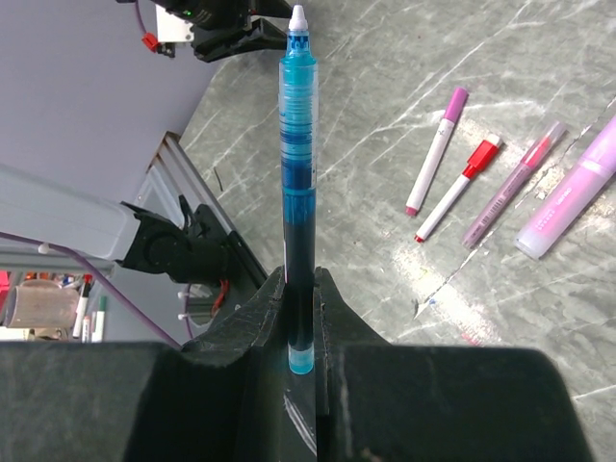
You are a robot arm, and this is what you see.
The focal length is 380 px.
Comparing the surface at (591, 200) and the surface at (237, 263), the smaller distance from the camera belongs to the surface at (591, 200).
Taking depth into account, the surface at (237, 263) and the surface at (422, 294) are 25.6 centimeters apart.
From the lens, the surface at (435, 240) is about 34.5 centimeters away.
